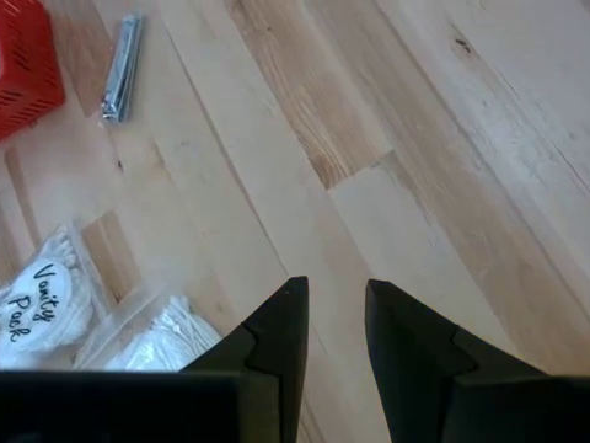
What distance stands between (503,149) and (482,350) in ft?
0.534

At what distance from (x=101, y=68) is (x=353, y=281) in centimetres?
24.3

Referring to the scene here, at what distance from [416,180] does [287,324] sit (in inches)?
6.20

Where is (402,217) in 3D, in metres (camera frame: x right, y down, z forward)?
(0.058, -0.002, 0.213)

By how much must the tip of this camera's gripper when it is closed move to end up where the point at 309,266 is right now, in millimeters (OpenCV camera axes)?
(-3, 7, 120)

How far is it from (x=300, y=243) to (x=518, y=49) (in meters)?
0.152

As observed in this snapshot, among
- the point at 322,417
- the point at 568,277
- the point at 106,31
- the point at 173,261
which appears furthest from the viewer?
the point at 106,31

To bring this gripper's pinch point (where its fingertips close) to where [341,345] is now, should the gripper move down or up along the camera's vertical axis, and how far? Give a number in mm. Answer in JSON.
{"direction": "down", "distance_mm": 49}

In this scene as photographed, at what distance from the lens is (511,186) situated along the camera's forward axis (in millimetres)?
196

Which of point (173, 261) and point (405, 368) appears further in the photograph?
point (173, 261)

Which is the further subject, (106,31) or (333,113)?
(106,31)

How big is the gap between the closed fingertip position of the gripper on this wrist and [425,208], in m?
0.119

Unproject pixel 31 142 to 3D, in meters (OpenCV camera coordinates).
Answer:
(-0.210, -0.063, 0.318)

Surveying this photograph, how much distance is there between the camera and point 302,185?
235 mm

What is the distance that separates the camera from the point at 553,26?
7.70 inches

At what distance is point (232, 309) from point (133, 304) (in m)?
0.075

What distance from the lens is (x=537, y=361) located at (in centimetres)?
18.6

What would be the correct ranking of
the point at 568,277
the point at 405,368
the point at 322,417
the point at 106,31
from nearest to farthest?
1. the point at 405,368
2. the point at 568,277
3. the point at 322,417
4. the point at 106,31

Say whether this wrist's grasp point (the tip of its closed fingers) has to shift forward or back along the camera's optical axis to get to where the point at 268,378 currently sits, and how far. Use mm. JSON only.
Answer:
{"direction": "back", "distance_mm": 55}

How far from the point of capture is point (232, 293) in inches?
9.63

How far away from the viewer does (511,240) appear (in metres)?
0.194

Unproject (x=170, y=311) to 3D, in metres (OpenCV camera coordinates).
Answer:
(-0.078, 0.056, 0.248)

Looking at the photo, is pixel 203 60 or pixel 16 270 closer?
pixel 203 60

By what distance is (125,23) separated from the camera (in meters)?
0.283

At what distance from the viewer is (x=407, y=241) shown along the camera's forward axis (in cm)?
21.1

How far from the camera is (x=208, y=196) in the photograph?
256mm

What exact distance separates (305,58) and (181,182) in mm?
112
